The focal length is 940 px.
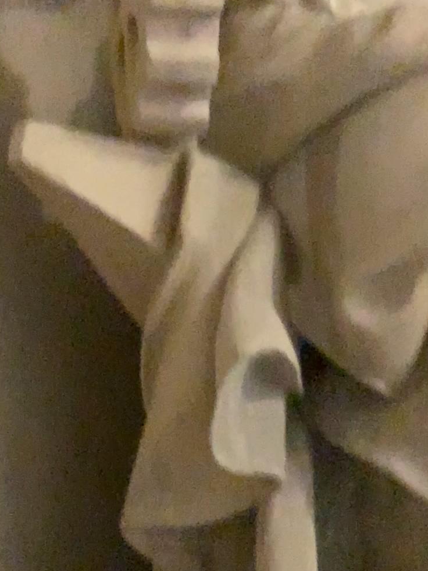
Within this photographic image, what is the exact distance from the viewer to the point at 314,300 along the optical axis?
5.28ft

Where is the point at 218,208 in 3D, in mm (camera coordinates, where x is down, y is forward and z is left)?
(-132, 1659, -9)

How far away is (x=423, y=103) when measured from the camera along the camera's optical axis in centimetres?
154

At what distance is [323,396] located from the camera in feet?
5.23

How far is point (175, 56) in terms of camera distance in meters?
1.52

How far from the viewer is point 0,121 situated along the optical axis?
2.05 meters

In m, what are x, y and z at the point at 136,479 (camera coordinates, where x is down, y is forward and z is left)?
(0.34, 1.61, 0.14)

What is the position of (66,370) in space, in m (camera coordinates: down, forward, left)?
(0.20, 2.16, 0.34)

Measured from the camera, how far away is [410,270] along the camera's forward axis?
1.42 meters

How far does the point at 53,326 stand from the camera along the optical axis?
2.14 m

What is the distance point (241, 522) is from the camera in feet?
5.23

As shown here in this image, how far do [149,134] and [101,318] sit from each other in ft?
2.28

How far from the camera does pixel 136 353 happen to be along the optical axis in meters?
2.29
